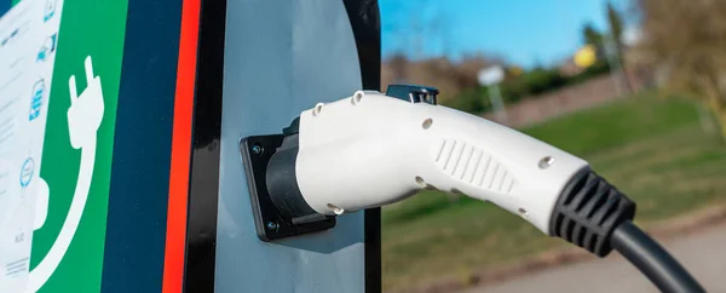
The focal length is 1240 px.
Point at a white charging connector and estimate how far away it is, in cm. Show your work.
Location: (424, 156)
Edges: (300, 144), (581, 168)
Size in pixels = √((581 - 300)² + (168 - 144)²) = 282 px
Real size ≈ 19.0 cm
Depth = focal length · real size / size in pixels = 1240 · 19.0 / 282 = 83.5 cm
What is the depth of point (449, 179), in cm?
81.1
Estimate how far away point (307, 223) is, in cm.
92.2
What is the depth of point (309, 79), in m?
0.956
